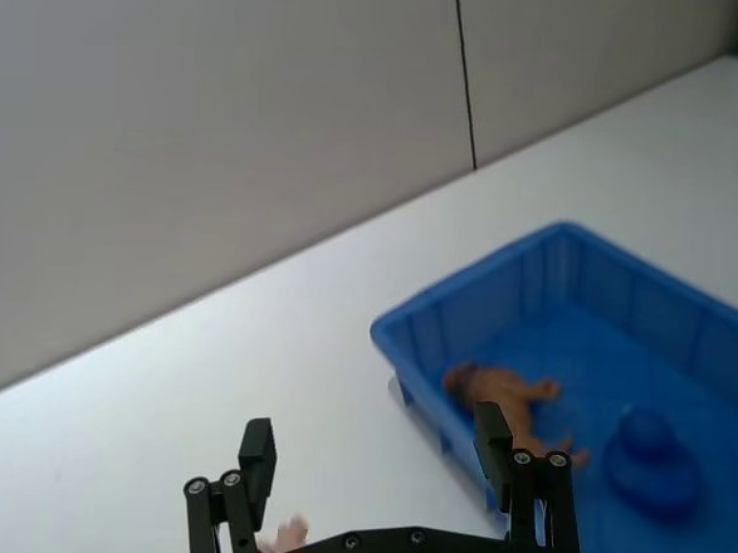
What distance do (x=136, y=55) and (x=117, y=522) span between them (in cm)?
35.8

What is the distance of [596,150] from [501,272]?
0.315 m

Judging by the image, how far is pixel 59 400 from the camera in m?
0.439

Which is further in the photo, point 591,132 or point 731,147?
point 591,132

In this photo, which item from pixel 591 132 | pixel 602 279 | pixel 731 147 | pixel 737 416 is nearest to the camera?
pixel 737 416

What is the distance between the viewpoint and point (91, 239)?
0.457m

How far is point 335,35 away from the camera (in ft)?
1.515

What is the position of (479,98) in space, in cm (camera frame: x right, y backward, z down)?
(12.8, -56.8, -20.6)

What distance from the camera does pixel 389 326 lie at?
333 millimetres

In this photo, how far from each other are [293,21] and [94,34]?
0.543 ft

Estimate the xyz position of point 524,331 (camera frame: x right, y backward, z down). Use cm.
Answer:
(12.1, -39.0, 4.2)

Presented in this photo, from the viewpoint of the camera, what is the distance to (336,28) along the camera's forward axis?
45.8 centimetres

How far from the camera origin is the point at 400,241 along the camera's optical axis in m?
0.517

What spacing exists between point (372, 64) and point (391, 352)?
318mm

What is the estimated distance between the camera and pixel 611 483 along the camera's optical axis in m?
0.285

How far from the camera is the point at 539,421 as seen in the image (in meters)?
0.327

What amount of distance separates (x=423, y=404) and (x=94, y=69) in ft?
1.201

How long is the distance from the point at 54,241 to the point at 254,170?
0.195 m

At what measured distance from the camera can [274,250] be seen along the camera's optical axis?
1.801 feet

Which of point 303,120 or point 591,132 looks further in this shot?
point 591,132

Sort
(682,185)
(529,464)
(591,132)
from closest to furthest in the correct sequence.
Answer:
(529,464), (682,185), (591,132)

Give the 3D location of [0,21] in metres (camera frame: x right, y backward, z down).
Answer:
(-0.272, -0.350, -0.188)

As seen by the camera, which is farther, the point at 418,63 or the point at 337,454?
the point at 418,63
